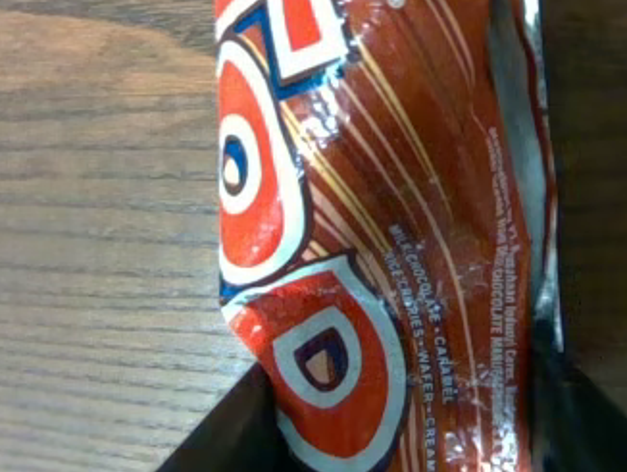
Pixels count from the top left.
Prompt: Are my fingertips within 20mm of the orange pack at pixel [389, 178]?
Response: No.

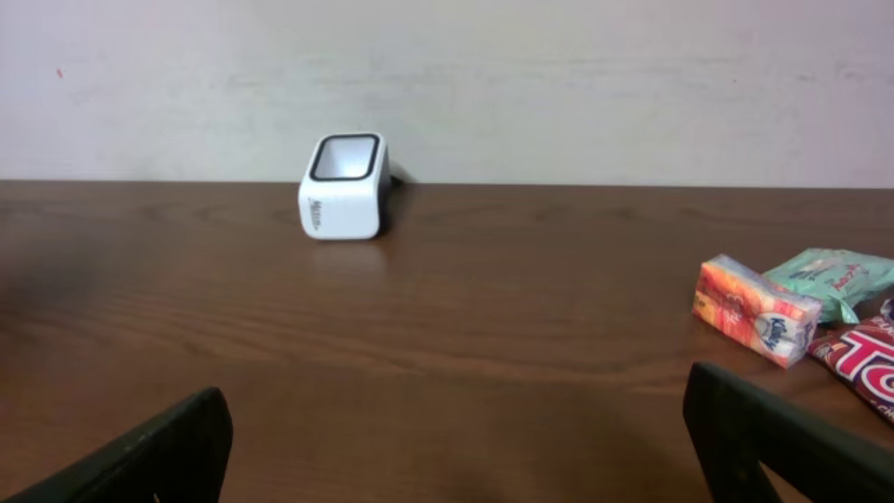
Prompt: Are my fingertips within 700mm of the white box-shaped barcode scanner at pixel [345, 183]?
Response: Yes.

